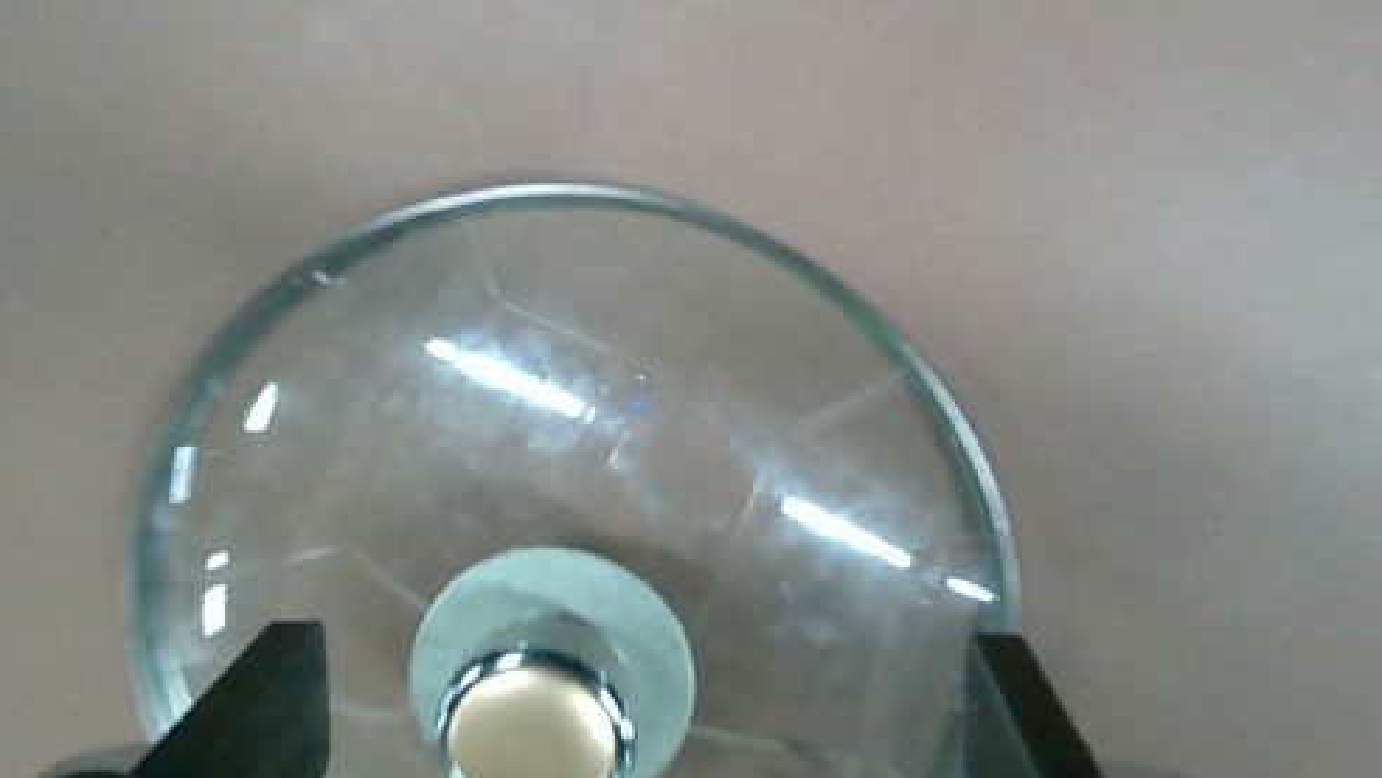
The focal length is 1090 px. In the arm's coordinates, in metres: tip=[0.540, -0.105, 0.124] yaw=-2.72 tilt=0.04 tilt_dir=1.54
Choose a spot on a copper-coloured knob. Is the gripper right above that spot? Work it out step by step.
Copper-coloured knob: at (535, 737)
Spot straight below the gripper: (687, 449)
Offset right in the image ~ -0.033 m
Offset up in the image ~ -0.049 m
Image right, in the arm's axes = (cos(yaw), sin(yaw)) = (cos(-2.72), sin(-2.72)) = (-0.912, -0.409)
Image up, in the arm's axes = (-sin(yaw), cos(yaw)) = (0.409, -0.912)
Move = offset right * image right + offset up * image up = -0.033 * (-0.912, -0.409) + (-0.049) * (0.409, -0.912) = (0.010, 0.058) m
New position = tip + move = (0.540, -0.105) + (0.010, 0.058) = (0.550, -0.047) m
Length of the move = sqrt(0.010**2 + 0.058**2) = 0.059 m
Lined up (within 0.02 m)? 0.059 >= 0.02, so no
